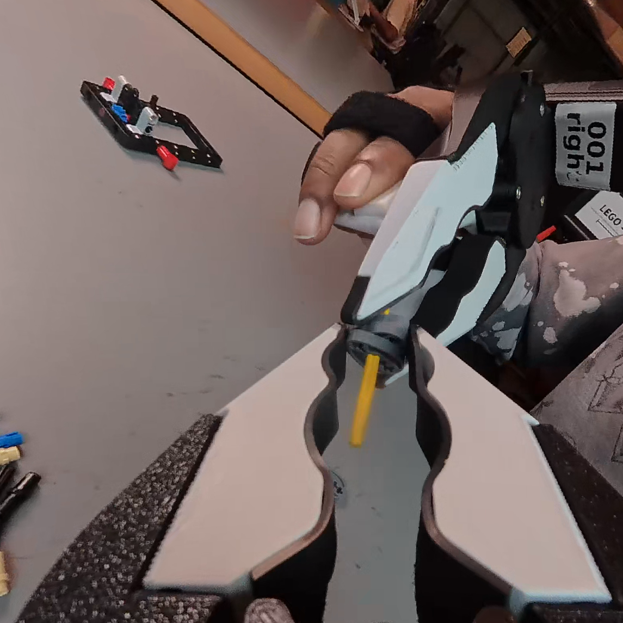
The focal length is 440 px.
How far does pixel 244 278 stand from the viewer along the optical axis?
31.9 centimetres

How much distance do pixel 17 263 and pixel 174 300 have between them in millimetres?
69

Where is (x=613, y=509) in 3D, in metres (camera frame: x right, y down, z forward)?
(0.052, 0.034, 0.064)

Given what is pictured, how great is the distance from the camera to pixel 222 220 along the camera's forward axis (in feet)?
1.171

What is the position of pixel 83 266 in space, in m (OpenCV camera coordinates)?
(-0.110, -0.019, 0.247)

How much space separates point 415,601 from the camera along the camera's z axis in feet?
0.653

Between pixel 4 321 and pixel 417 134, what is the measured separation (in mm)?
184

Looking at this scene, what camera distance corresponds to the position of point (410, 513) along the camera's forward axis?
24.2 cm

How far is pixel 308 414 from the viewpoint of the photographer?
0.095m

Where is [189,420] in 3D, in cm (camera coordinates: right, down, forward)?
(-5.5, 5.3, 21.1)

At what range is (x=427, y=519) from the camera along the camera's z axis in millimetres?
67

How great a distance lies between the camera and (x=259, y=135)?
0.526 meters

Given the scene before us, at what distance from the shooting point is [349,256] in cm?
44.9

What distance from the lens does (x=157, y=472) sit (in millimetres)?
83
